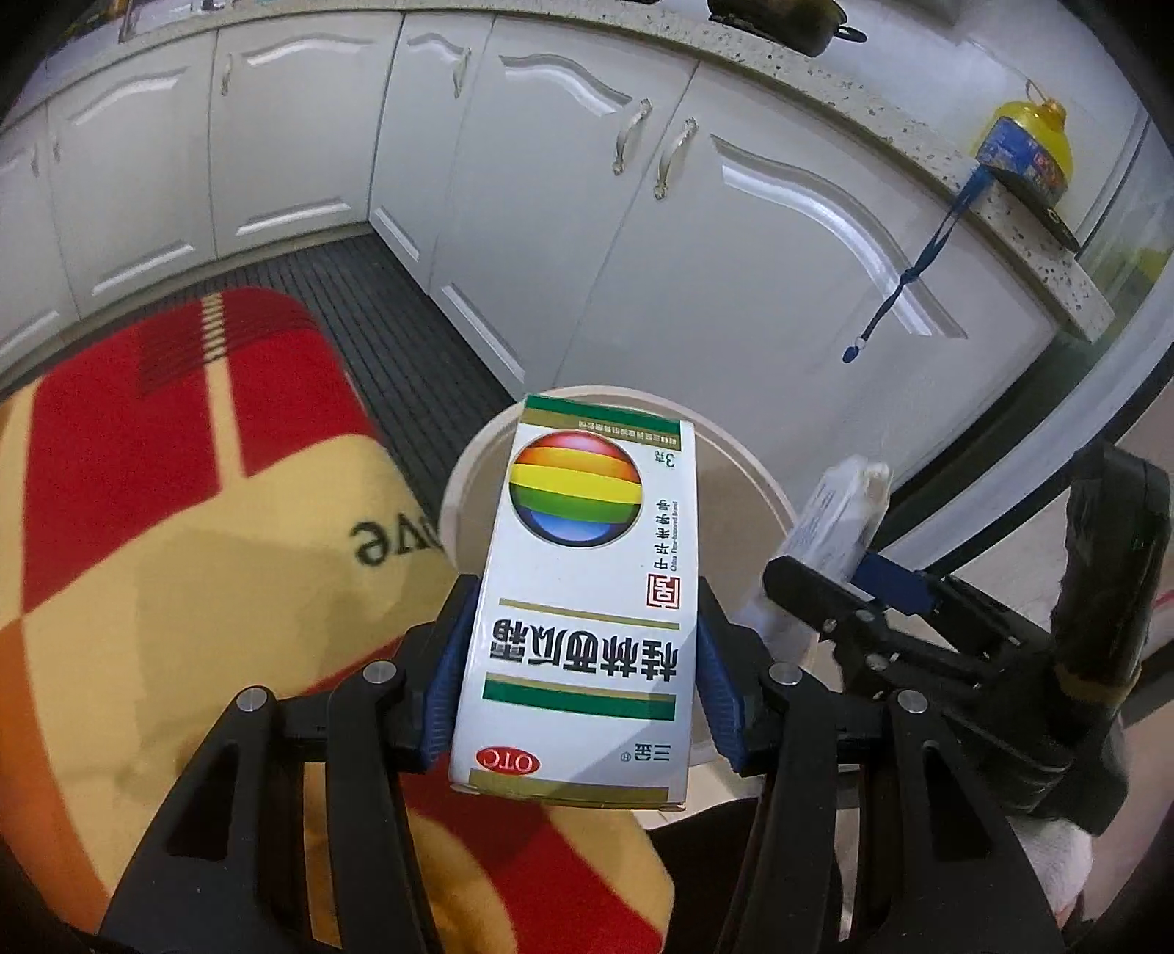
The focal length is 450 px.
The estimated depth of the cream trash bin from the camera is 261 mm.
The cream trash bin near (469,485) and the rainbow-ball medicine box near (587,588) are 176 mm apart.
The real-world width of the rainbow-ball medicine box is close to 50 mm.
